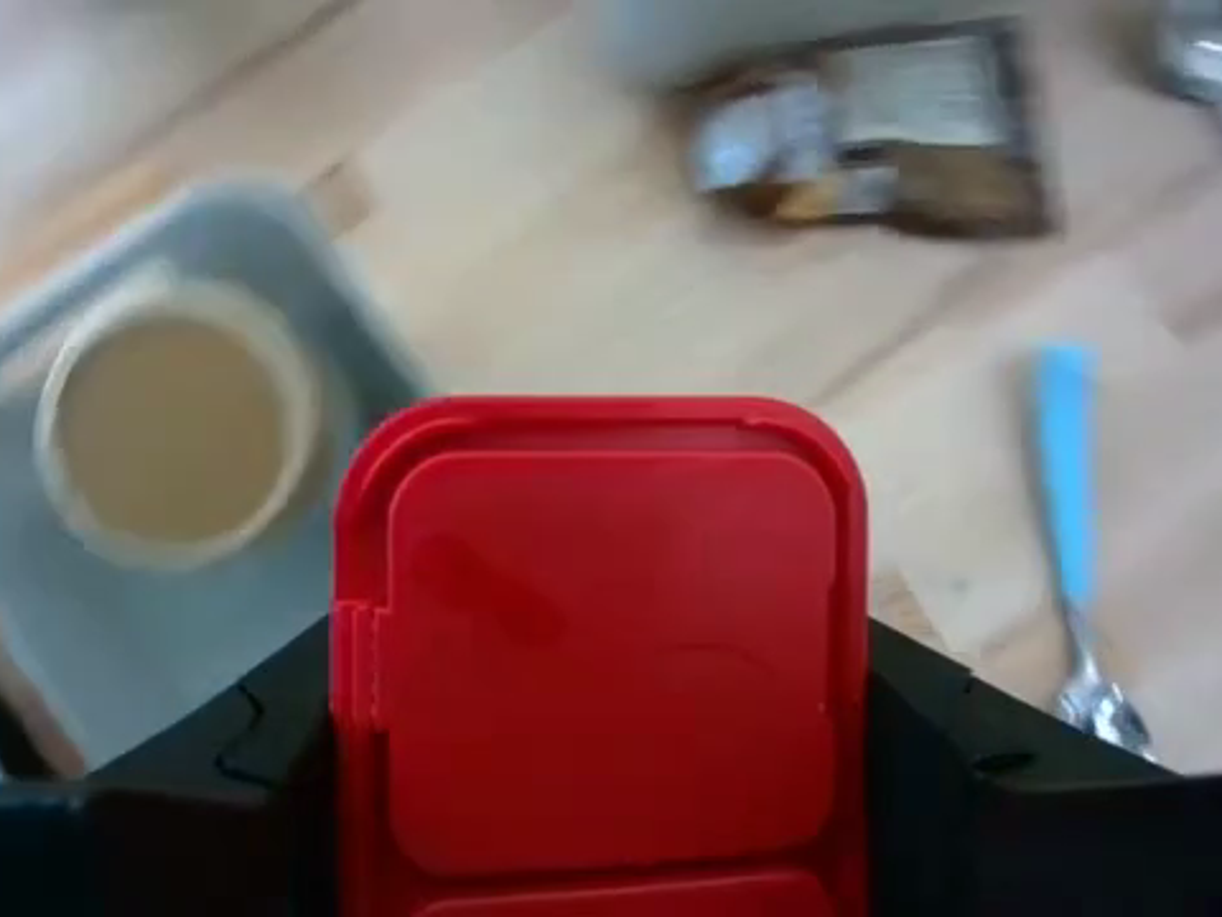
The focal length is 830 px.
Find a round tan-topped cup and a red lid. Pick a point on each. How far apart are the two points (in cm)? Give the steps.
Round tan-topped cup: pixel (176, 429), depth ~ 17.4 cm
Red lid: pixel (602, 548), depth ~ 6.8 cm
Difference across the image ~ 7.8 cm
Depth difference = 17.4 - 6.8 = 10.6 cm
Straight-line distance = sqrt(difference across the image**2 + depth difference**2) = sqrt(7.8**2 + 10.6**2) = 13.2 cm
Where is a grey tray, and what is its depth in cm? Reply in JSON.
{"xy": [131, 640], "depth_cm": 27.9}
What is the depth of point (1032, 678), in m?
0.281
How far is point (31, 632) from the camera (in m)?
0.242
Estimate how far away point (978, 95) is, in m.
0.287
